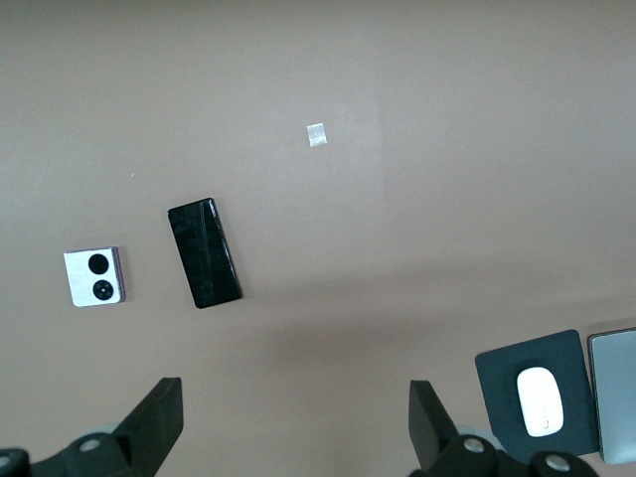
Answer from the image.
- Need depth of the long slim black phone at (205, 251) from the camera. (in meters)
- 0.572 m.
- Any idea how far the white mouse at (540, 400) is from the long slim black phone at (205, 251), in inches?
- 21.6 in.
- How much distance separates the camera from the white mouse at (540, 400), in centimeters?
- 57.4 cm.
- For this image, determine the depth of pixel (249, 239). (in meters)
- 0.576 m.
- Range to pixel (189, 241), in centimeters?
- 57.2 cm.
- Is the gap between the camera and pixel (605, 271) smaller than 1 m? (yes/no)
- Yes.
